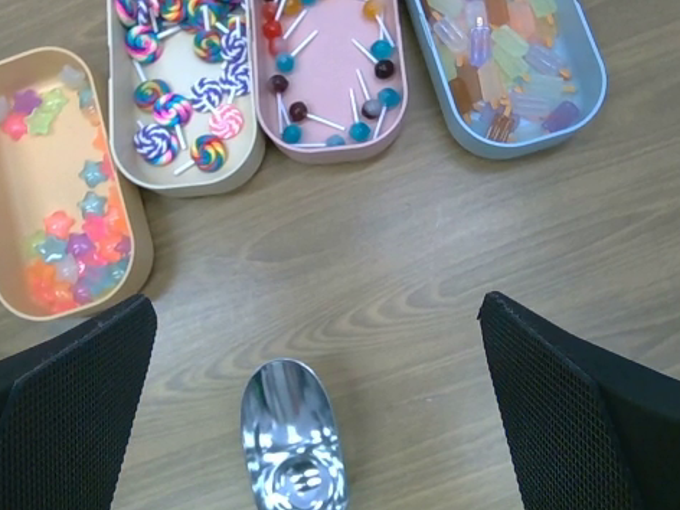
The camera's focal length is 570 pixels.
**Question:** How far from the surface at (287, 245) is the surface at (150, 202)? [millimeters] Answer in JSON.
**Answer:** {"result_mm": 109}

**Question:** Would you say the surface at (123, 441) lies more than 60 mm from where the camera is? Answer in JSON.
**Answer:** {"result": true}

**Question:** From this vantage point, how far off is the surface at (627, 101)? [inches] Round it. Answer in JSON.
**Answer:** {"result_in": 16}

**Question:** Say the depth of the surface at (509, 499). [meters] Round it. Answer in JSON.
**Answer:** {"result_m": 0.38}

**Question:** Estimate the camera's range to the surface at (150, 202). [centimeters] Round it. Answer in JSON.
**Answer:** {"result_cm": 42}

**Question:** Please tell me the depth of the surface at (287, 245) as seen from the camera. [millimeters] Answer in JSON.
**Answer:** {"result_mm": 408}

